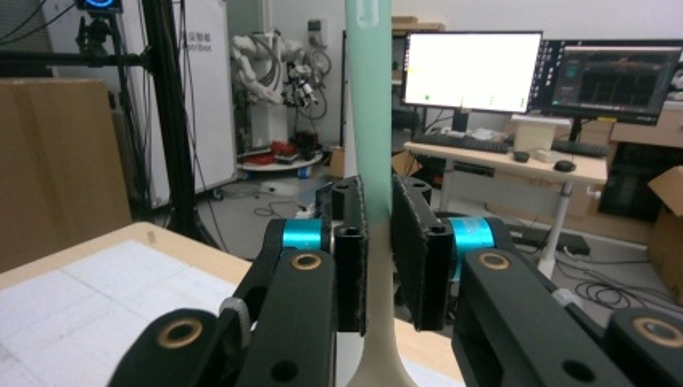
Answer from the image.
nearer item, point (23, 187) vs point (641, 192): Point (23, 187)
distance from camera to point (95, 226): 1.92 meters
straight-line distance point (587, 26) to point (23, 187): 3.12 meters
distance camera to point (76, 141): 1.76 meters
